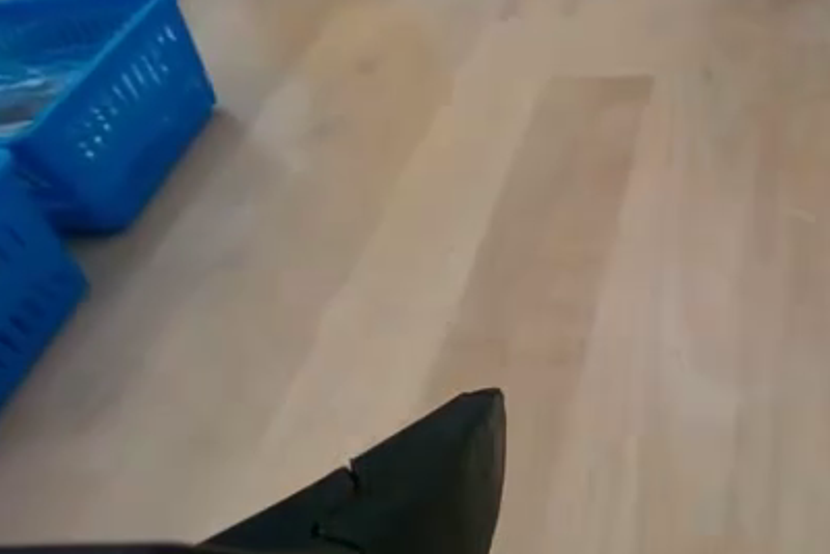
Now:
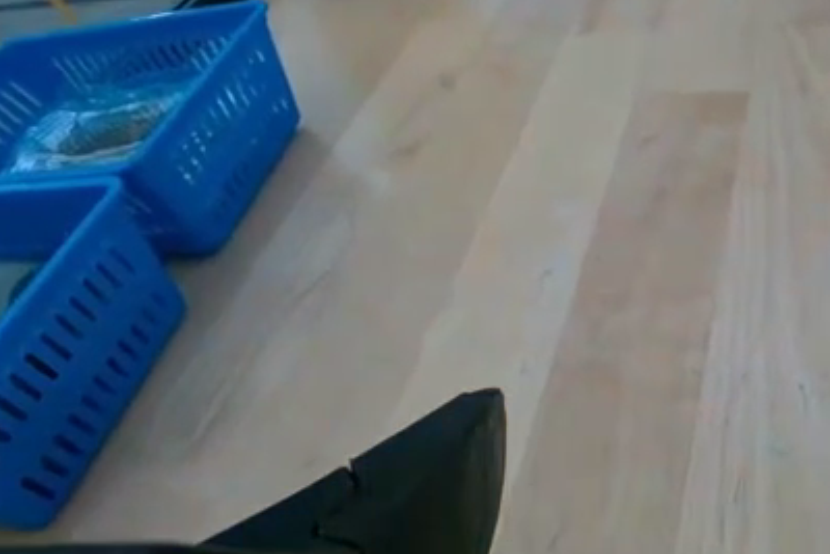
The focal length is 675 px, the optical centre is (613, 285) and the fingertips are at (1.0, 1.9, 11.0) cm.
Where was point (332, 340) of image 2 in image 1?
[232, 318]
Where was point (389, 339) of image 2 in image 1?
[287, 318]
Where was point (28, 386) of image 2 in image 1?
out of view
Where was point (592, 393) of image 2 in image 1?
[479, 367]
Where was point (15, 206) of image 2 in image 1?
out of view
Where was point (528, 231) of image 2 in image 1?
[431, 212]
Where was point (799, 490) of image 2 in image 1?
[670, 456]
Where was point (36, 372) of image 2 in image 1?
out of view
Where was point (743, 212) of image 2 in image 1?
[639, 191]
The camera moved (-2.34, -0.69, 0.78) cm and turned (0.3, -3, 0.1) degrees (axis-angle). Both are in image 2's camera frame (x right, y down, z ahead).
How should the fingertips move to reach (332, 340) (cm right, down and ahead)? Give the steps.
In image 1: (232, 318)
Lens distortion: small
Without the rotation = (232, 318) rotated by (-0.3, 3, -0.1) degrees = (277, 321)
Disparity in x = 277 - 332 = -55 px
Pixels from centre = 277 - 613 = -336 px
Depth = (focal length · move right - pixels from centre · move ahead) / disparity = (675 · (-2.34) - (-336) · 0.78) / (-55) = (-1579.5 - (-262.08)) / (-55) = -1317.42 / (-55) = 24.0 cm
Right of the camera = (x - centre x) · depth / focal length = (332 - 613) · 24.0 / 675 = -10.0 cm
Down from the camera = (y - centre y) · depth / focal length = (340 - 285) · 24.0 / 675 = 2.0 cm
From the fingertips = (right, down, depth) - fingertips = (-10.0, 2.0, 24.0) - (1.0, 1.9, 11.0) = (-11.0, 0.1, 13.0) cm
Between the fingers? no
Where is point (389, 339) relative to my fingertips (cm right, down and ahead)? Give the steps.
In image 1: (287, 318)
Lens distortion: small
Without the rotation = (287, 318) rotated by (-0.3, 3, -0.1) degrees = (330, 321)
Disparity in x = 330 - 389 = -59 px
Pixels from centre = 330 - 613 = -283 px
Depth = (focal length · move right - pixels from centre · move ahead) / disparity = (675 · (-2.34) - (-283) · 0.78) / (-59) = (-1579.5 - (-220.74)) / (-59) = -1358.76 / (-59) = 23.0 cm
Right of the camera = (x - centre x) · depth / focal length = (389 - 613) · 23.0 / 675 = -7.6 cm
Down from the camera = (y - centre y) · depth / focal length = (339 - 285) · 23.0 / 675 = 1.8 cm
From the fingertips = (right, down, depth) - fingertips = (-7.6, 1.8, 23.0) - (1.0, 1.9, 11.0) = (-8.6, -0.1, 12.0) cm
Between the fingers? no
